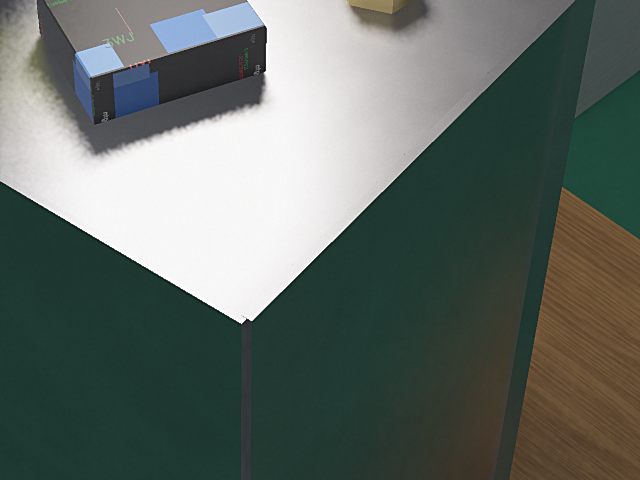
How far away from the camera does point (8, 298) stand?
915 millimetres

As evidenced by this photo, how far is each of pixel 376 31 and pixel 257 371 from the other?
0.20 meters

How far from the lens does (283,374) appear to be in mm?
857

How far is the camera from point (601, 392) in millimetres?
1622

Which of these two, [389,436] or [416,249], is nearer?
[416,249]

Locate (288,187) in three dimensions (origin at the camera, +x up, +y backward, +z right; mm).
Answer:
(24, -854, -14)

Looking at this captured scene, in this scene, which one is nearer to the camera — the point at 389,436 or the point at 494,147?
the point at 494,147

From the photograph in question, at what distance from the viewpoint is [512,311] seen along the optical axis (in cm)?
110.9

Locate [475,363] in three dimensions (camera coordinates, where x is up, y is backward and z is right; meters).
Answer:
(-0.072, -1.096, 0.090)

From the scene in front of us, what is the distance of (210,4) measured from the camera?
0.89 m

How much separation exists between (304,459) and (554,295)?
2.612 feet

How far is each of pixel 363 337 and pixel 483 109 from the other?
0.410ft

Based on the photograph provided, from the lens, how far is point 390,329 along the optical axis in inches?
37.32

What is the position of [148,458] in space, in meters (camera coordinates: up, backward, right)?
(-0.107, -0.926, -0.084)

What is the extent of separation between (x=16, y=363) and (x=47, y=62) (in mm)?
156

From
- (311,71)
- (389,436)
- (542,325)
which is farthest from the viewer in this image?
(542,325)

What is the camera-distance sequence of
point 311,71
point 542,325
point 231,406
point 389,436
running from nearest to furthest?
point 231,406 → point 311,71 → point 389,436 → point 542,325

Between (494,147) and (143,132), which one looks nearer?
(143,132)

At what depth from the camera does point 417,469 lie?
1.10 m

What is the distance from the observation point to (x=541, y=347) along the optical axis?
1653mm

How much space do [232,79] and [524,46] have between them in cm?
14.5

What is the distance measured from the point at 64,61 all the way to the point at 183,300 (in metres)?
0.15

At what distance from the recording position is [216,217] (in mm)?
840
